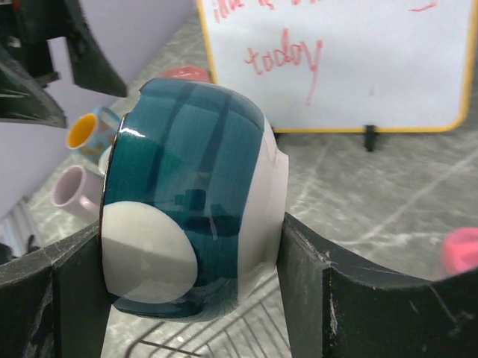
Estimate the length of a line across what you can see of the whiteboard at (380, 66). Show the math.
Physical size: about 35.2 cm
Opposite edges: (210, 66), (473, 66)
Size in pixels = 473 - 210 = 263 px
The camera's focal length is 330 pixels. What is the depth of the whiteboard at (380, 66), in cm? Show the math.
Distance = focal length * physical size / size in pixels = 330 * 35.2 / 263 = 44.2 cm
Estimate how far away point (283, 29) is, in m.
0.453
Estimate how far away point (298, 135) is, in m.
0.538
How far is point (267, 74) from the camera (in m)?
0.496
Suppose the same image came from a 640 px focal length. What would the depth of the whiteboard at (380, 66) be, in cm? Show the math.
Distance = focal length * physical size / size in pixels = 640 * 35.2 / 263 = 85.7 cm
